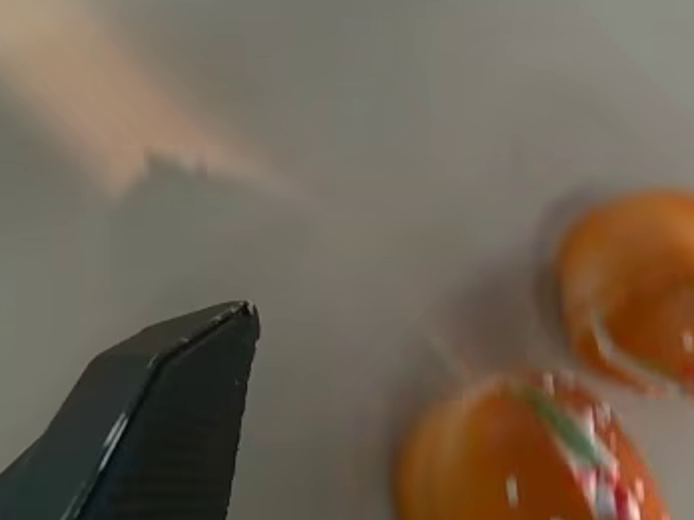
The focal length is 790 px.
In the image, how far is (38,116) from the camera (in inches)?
5.02

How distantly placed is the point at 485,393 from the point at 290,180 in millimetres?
50

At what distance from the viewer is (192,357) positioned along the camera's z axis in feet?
0.275

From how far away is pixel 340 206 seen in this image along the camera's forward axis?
0.144m

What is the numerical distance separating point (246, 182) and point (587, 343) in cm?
7.5

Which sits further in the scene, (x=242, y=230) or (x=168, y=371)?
(x=242, y=230)

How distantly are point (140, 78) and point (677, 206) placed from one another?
109 millimetres

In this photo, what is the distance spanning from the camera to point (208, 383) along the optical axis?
8.8cm

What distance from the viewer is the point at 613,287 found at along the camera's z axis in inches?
6.01

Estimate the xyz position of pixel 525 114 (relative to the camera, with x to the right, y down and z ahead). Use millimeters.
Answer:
(41, -34, 176)

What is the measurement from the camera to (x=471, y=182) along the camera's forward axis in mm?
162

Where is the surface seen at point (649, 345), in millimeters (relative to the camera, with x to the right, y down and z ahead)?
(60, 17, 151)

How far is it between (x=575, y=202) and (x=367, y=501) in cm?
8.6

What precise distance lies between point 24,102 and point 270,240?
0.043m

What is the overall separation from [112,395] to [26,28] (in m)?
0.083

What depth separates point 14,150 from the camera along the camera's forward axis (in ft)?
0.409

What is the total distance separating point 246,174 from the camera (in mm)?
138

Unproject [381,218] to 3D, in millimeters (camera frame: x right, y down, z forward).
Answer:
(7, -8, 148)

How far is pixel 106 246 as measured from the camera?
12.5 cm
